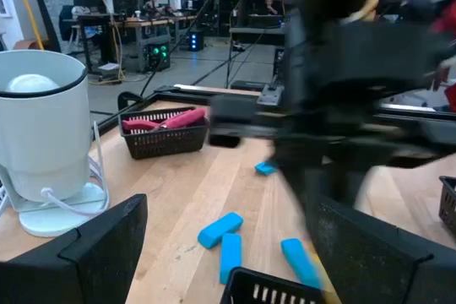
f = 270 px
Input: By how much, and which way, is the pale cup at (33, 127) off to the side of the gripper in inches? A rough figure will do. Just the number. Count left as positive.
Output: +7
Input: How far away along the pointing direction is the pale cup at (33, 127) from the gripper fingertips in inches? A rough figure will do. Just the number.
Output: 6
